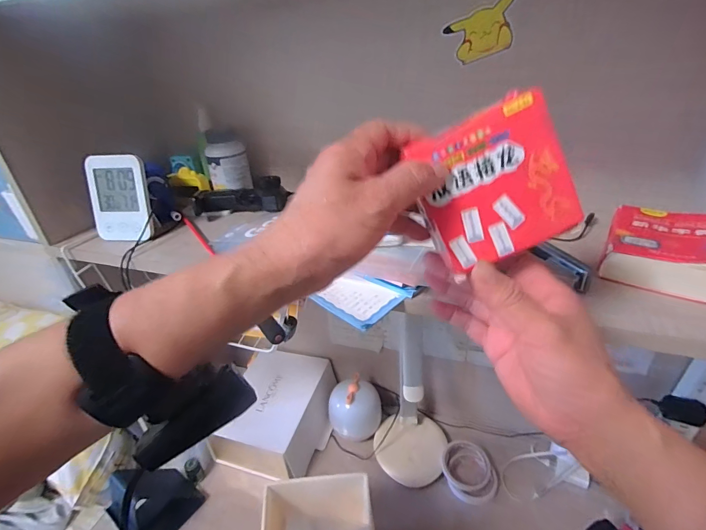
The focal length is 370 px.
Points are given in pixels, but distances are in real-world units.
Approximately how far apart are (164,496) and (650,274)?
0.843 meters

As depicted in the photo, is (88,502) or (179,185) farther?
(88,502)

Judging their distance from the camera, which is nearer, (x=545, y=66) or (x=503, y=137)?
(x=503, y=137)

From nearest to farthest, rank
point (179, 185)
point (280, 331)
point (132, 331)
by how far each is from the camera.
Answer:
point (132, 331) < point (280, 331) < point (179, 185)

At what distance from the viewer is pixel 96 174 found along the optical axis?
0.508 m

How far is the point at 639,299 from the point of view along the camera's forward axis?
351 mm

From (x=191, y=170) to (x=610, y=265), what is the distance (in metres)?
0.619

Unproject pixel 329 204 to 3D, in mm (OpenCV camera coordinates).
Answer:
(-13, -31, 191)

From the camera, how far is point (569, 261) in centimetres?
37.0

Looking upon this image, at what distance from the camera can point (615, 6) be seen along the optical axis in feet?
1.370

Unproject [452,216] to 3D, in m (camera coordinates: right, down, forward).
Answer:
(0.062, -0.030, 0.232)

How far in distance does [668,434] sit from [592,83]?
0.430 meters

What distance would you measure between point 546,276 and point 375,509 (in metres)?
0.623

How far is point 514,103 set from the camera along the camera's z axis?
21.7 cm

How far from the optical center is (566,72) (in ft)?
1.513

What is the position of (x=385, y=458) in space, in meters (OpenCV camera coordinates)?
(0.064, 0.386, 0.737)

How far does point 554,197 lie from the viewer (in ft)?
0.748

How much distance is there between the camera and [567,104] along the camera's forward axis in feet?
1.567

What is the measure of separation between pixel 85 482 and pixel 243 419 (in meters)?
0.502

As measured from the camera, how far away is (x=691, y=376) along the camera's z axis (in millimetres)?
590

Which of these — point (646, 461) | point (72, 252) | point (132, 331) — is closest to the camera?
point (132, 331)

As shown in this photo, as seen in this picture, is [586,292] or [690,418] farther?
[690,418]

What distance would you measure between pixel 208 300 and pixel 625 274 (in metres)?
0.392
